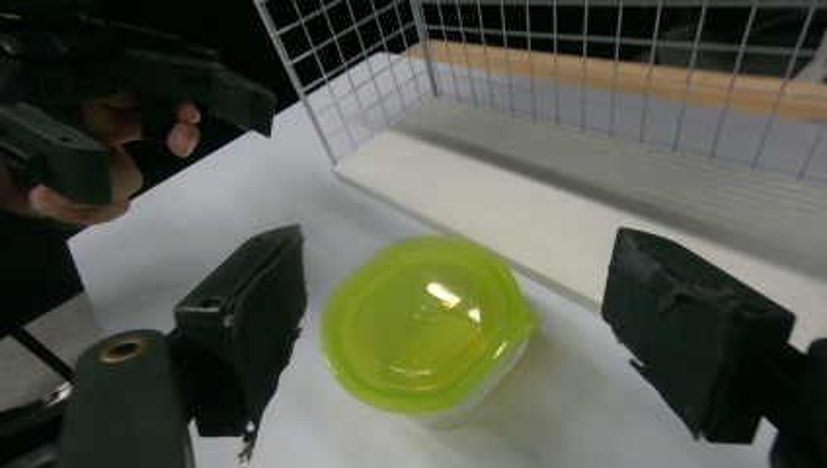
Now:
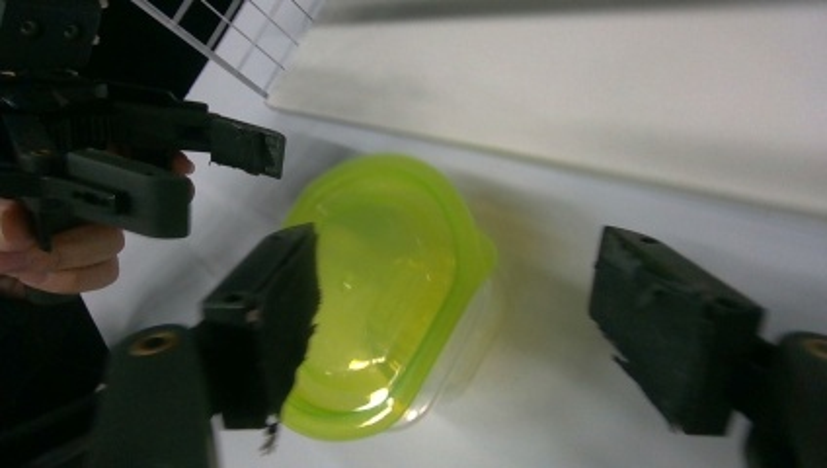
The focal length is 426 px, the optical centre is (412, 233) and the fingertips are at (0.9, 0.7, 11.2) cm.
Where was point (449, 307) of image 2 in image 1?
[489, 356]
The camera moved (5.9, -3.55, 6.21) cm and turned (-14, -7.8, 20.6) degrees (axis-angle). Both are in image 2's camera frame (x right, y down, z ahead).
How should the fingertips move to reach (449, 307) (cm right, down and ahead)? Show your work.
In image 1: (489, 356)
Lens distortion: small
With the camera's turn undone = (489, 356) rotated by (14, 7.8, -20.6) degrees = (567, 208)
Shift in x = 567 - 449 = 118 px
Pixels from centre = 567 - 412 = 155 px
Depth = (focal length · move right - pixels from centre · move ahead) / shift = (426 · 5.9 - 155 · 6.21) / 118 = (2513.4 - 962.55) / 118 = 1550.85 / 118 = 13.1 cm
Right of the camera = (x - centre x) · depth / focal length = (449 - 412) · 13.1 / 426 = 1.1 cm
Down from the camera = (y - centre y) · depth / focal length = (307 - 233) · 13.1 / 426 = 2.3 cm
From the fingertips = (right, down, depth) - fingertips = (1.1, 2.3, 13.1) - (0.9, 0.7, 11.2) = (0.2, 1.6, 1.9) cm
Would closing now pinch that exact spot? no
